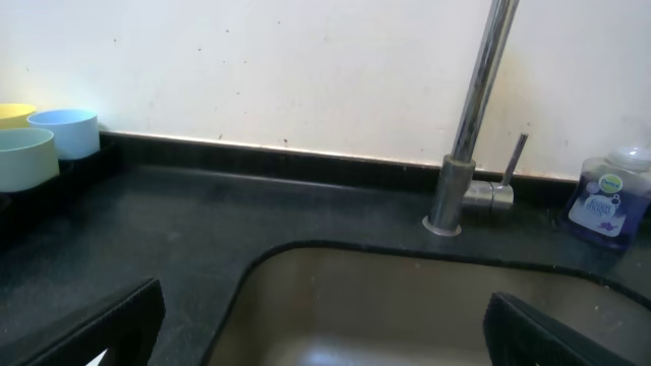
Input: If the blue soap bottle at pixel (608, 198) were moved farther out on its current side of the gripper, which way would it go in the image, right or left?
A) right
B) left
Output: A) right
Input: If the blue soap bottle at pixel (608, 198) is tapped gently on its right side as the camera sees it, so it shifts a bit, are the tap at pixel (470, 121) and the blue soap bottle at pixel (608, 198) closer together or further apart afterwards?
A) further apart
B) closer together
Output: B) closer together
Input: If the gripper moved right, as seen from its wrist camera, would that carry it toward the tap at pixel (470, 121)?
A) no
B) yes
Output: B) yes
